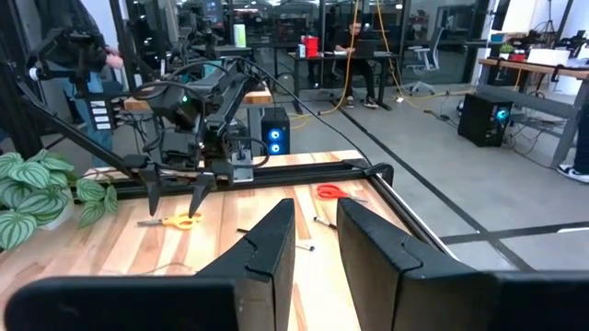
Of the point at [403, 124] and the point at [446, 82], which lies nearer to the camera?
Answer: The point at [403, 124].
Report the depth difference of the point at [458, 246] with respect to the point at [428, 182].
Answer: -0.74 m.
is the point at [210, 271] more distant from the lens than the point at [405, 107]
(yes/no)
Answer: No.
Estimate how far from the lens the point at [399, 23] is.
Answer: 4.69 m.
